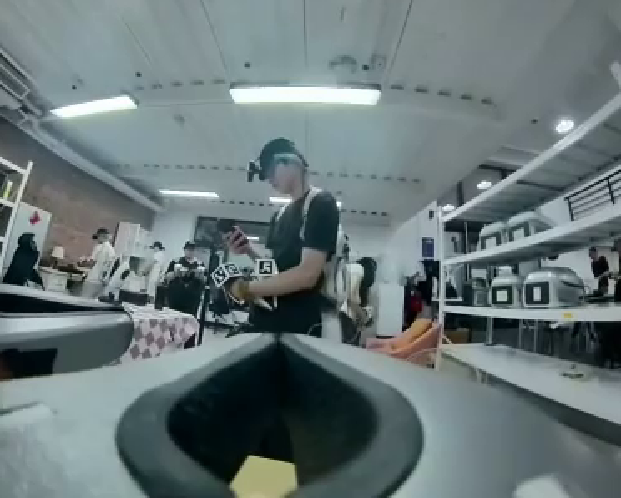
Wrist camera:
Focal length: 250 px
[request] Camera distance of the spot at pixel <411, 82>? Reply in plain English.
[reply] In this image, the depth of the spot at pixel <411, 82> is roughly 1.97 meters.
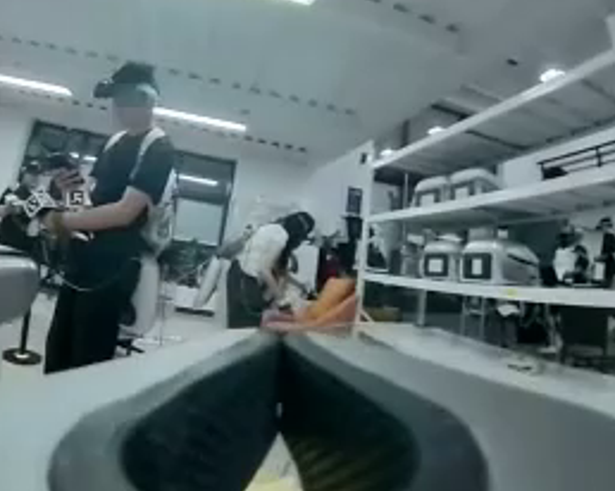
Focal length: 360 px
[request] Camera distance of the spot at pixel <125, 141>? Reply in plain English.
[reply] In this image, the depth of the spot at pixel <125, 141> is roughly 1.39 meters.
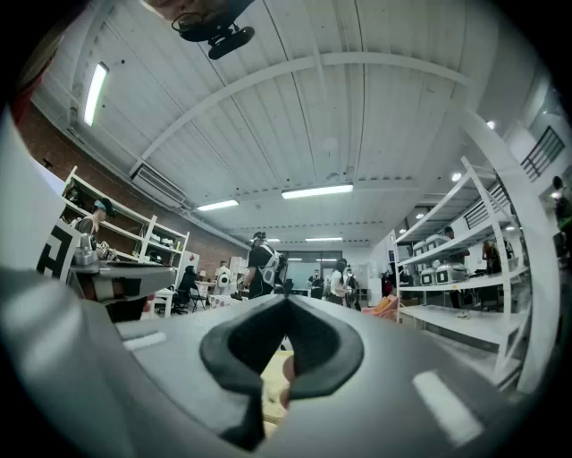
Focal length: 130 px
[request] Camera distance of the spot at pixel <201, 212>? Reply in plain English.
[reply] In this image, the depth of the spot at pixel <201, 212> is roughly 4.04 meters.
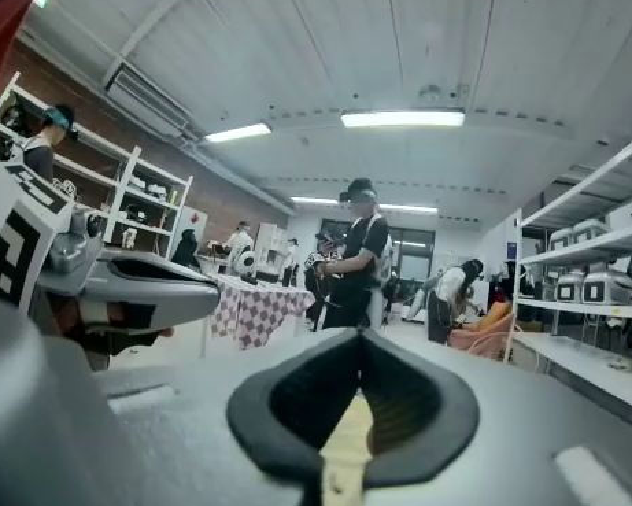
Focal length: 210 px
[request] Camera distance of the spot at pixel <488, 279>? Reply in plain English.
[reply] In this image, the depth of the spot at pixel <488, 279> is roughly 4.10 meters.
